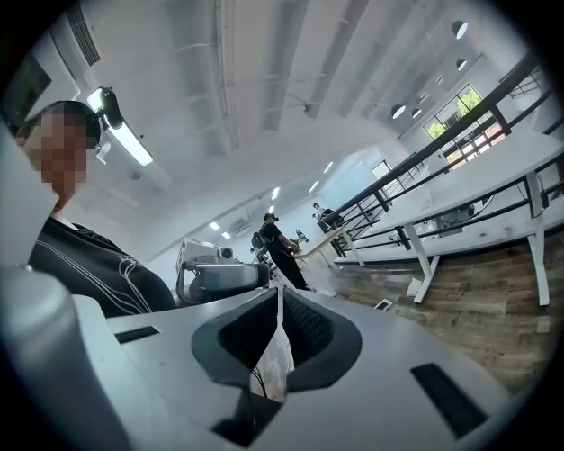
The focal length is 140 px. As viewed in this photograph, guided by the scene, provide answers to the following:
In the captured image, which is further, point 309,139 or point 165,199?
point 309,139

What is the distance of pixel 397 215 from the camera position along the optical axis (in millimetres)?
817

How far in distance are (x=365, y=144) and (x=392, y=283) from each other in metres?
5.086

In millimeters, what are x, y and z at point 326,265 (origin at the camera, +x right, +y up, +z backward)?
(1184, -1045, -3412)

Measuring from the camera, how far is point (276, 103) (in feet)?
8.277

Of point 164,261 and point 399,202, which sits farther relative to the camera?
point 164,261

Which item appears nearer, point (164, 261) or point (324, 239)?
point (324, 239)

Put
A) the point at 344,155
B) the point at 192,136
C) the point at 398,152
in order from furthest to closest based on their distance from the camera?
the point at 398,152 → the point at 344,155 → the point at 192,136

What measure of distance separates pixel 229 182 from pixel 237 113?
1438 mm

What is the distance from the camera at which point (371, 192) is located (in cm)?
151.7

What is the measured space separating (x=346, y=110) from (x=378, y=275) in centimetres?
549.2

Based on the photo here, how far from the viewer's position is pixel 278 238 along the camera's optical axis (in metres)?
2.458

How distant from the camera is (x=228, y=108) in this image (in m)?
1.874

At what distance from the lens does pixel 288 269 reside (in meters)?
2.353

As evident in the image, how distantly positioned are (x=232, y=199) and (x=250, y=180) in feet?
1.994

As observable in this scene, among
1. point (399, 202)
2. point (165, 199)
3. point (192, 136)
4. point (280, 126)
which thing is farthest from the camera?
point (280, 126)

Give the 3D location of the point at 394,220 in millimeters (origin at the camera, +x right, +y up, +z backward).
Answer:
(758, 29, -765)

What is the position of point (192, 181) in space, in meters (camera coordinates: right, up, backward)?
(-2.053, 1.004, -2.691)

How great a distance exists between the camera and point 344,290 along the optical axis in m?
1.856

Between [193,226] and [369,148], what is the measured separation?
6541mm

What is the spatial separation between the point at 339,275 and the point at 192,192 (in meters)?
3.548

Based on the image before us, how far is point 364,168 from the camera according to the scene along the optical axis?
577.0 cm

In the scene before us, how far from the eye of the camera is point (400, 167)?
3.398ft
